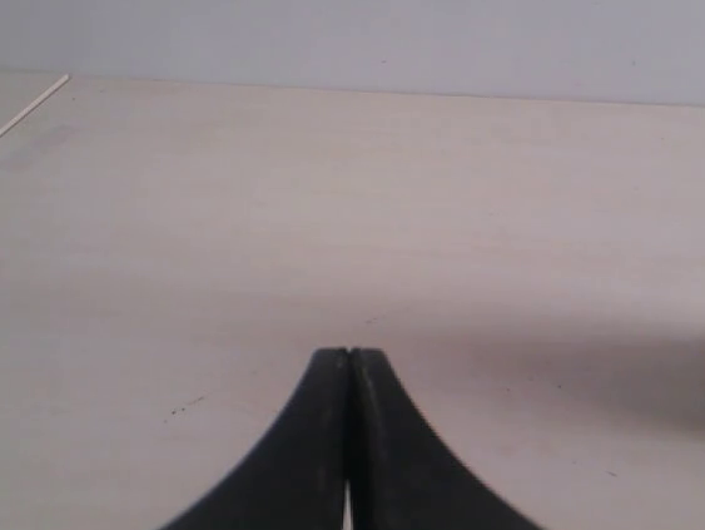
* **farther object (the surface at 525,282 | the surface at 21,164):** The surface at 21,164.
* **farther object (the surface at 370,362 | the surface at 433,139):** The surface at 433,139.
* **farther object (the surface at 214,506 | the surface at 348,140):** The surface at 348,140.
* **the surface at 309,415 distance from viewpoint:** 9.0 cm.
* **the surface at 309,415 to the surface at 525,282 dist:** 35.1 cm.
